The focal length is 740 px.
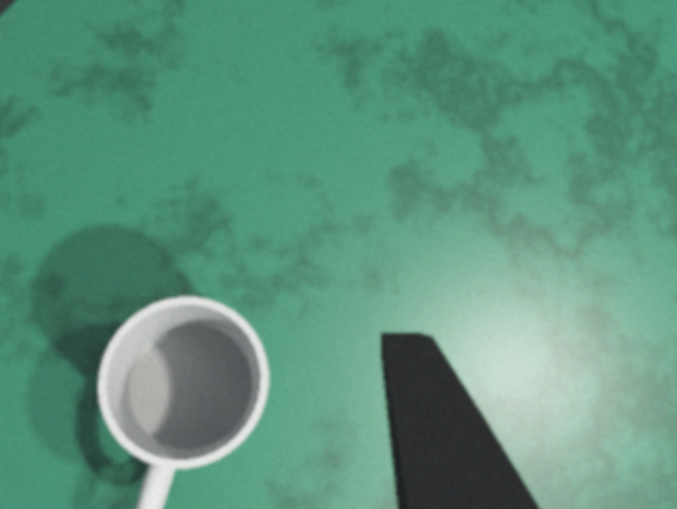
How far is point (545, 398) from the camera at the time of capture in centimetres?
45.7

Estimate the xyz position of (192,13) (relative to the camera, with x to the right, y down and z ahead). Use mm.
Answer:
(-94, -155, 470)

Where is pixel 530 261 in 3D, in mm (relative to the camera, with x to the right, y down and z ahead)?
(122, 4, 473)

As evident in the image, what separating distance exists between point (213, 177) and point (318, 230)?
0.072 metres

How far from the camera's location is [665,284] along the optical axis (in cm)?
48.4

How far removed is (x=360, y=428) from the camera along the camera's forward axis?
436 mm

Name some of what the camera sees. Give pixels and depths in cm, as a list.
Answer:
- mug (181, 392): 42.1 cm

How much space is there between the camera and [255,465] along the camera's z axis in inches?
16.66

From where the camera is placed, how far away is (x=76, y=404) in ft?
1.360

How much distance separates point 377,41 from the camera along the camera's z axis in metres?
0.486

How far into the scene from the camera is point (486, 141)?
1.589 feet

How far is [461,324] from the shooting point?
1.501 ft
